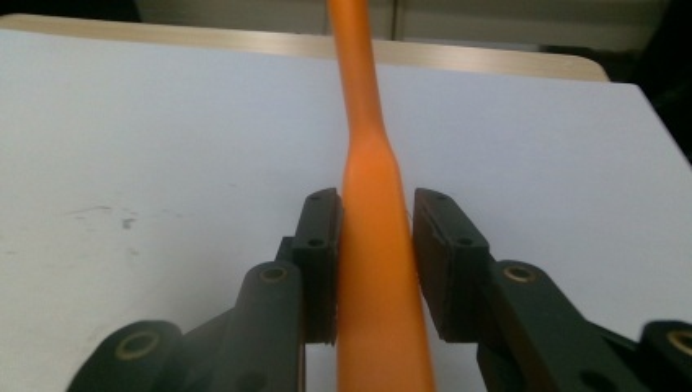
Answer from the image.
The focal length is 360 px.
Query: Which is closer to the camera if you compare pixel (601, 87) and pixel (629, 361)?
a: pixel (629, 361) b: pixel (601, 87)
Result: a
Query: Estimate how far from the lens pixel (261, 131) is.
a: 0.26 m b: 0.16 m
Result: a
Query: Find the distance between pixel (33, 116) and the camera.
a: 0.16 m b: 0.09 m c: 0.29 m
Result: c
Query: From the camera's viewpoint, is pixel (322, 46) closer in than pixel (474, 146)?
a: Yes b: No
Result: b
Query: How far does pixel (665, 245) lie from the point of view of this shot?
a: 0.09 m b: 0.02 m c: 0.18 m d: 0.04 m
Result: c
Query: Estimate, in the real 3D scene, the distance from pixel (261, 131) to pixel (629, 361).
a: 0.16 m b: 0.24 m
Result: b
